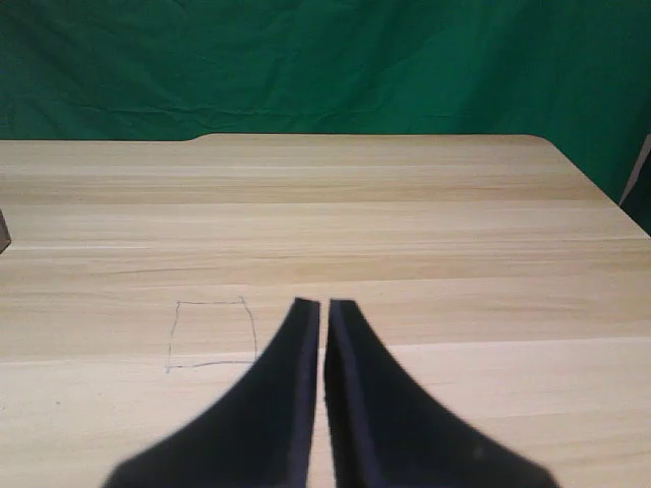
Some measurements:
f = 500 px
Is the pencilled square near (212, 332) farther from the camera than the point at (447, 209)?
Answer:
No.
